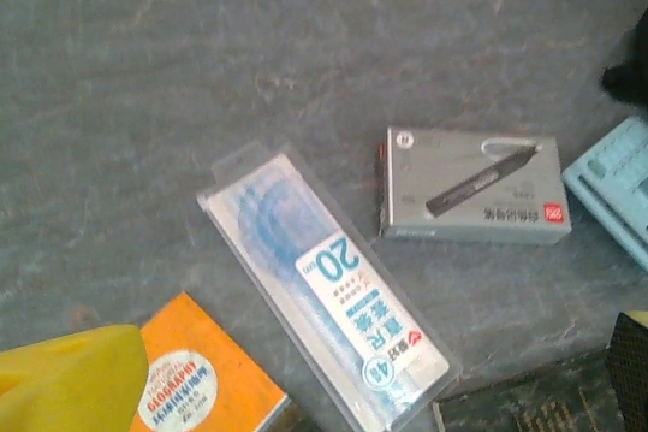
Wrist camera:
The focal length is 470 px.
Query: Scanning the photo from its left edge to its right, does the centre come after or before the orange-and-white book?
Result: after
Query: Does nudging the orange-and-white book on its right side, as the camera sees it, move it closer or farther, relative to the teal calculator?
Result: farther
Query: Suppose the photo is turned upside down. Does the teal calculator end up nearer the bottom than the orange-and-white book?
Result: yes
